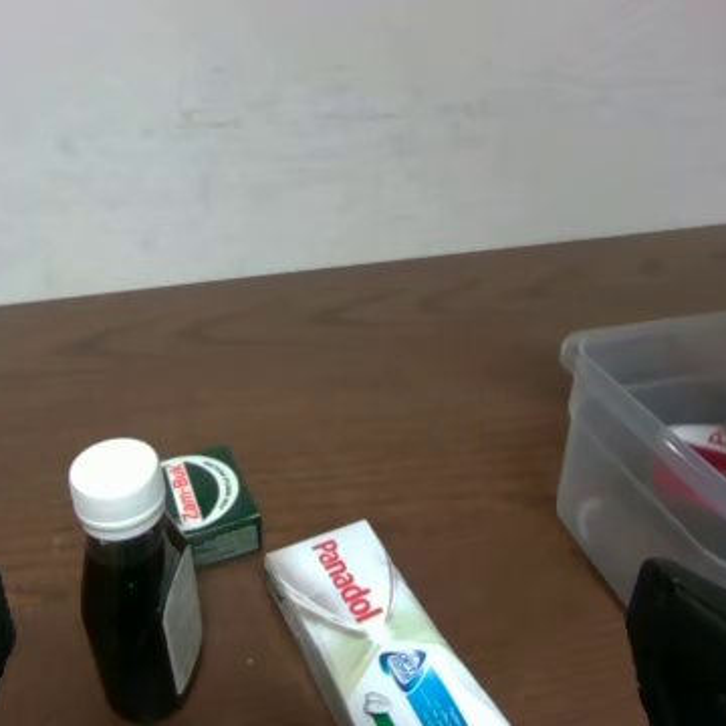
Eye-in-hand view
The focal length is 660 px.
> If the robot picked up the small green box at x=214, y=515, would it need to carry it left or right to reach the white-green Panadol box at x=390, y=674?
right
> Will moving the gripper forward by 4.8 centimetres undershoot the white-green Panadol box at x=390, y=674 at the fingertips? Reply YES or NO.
YES.
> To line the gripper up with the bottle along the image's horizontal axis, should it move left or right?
left
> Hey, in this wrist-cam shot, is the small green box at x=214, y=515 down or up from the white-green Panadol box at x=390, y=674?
up
